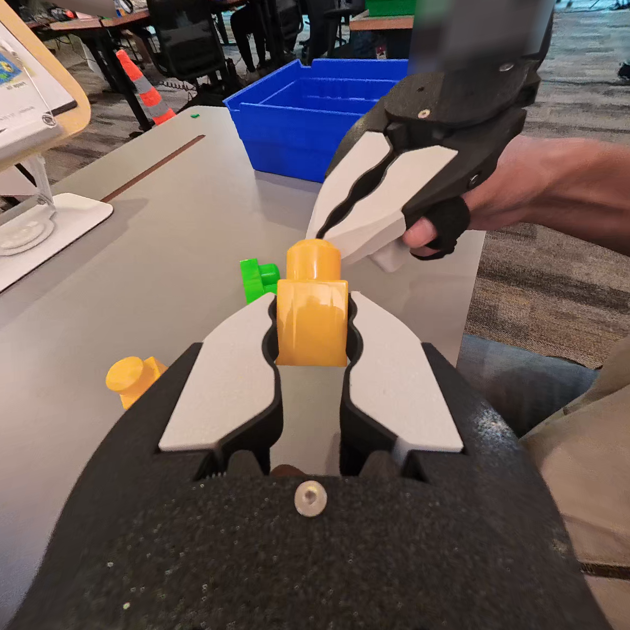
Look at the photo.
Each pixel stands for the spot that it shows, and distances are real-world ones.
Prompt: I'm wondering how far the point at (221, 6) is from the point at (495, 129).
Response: 354.8 centimetres.

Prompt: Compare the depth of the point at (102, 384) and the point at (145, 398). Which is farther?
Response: The point at (102, 384).

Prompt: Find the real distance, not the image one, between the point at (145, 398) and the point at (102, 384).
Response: 24.4 centimetres.

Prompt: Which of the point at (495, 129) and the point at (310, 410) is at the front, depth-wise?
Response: The point at (495, 129).

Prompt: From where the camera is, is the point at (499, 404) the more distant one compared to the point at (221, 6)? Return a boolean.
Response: False

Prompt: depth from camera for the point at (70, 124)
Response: 34.7 centimetres.

